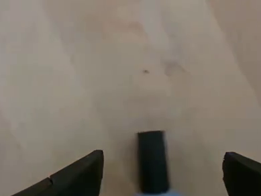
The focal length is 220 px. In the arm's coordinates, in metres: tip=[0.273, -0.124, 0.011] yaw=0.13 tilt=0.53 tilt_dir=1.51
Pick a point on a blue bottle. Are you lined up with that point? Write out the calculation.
Blue bottle: at (155, 195)
Where the gripper would land: (158, 158)
Offset right in the image: about -0.001 m
Offset up in the image: about -0.019 m
Image right, in the arm's axes = (cos(yaw), sin(yaw)) = (cos(0.13), sin(0.13)) = (0.992, 0.130)
Image up, in the arm's axes = (-sin(yaw), cos(yaw)) = (-0.130, 0.992)
Move = offset right * image right + offset up * image up = -0.001 * (0.992, 0.130) + (-0.019) * (-0.130, 0.992) = (0.001, -0.019) m
Target = tip + move = (0.273, -0.124) + (0.001, -0.019) = (0.274, -0.143) m
Length of the move = sqrt(0.001^2 + (-0.019)^2) = 0.019 m
Lined up (within 0.02 m)? 0.019 < 0.02, so yes
